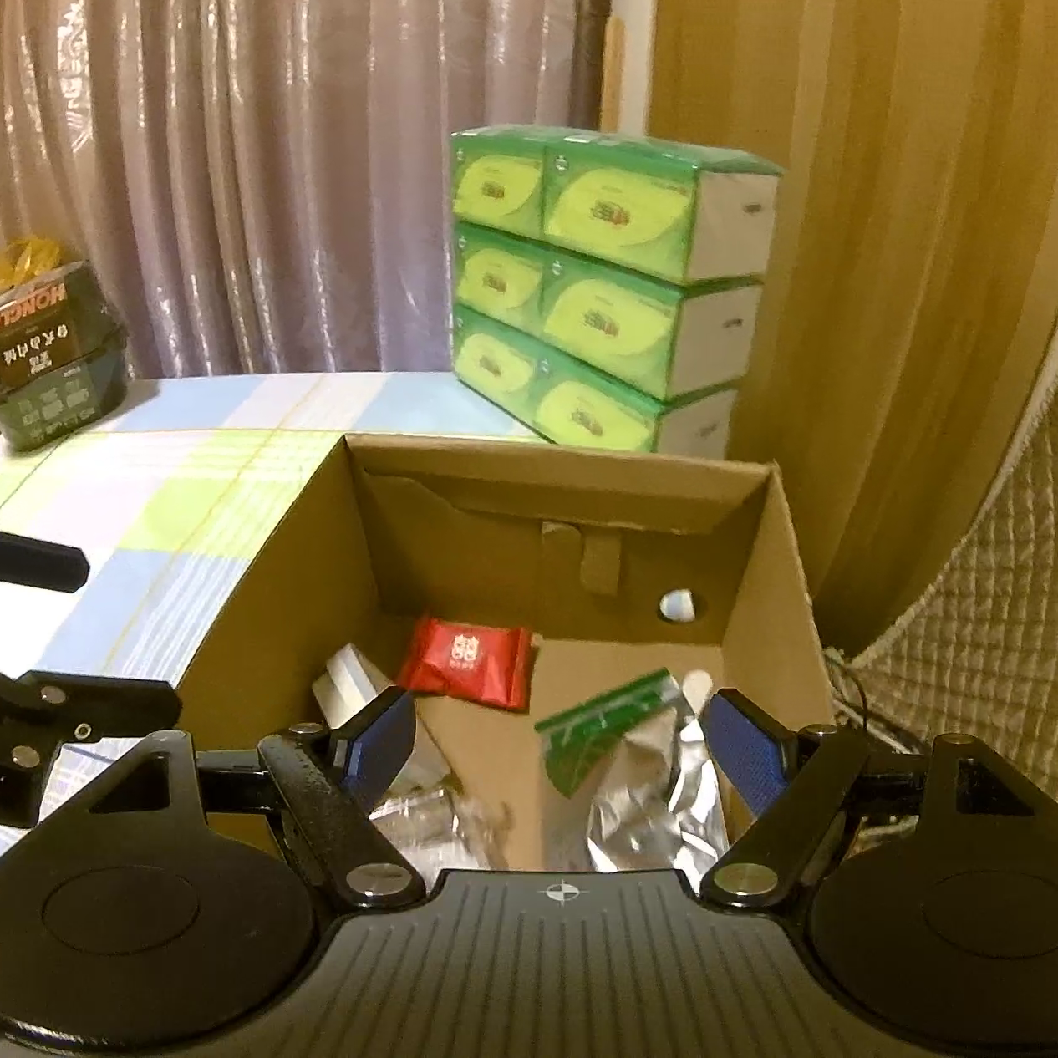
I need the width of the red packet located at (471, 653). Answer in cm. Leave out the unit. 4.1
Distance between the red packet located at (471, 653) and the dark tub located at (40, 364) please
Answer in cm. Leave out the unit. 56.3
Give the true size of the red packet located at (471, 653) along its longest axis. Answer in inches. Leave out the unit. 2.7
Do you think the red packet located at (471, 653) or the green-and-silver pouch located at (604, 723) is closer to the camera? green-and-silver pouch
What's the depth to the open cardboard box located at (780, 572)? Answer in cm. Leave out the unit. 25.1
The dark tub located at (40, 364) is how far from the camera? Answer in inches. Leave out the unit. 18.0
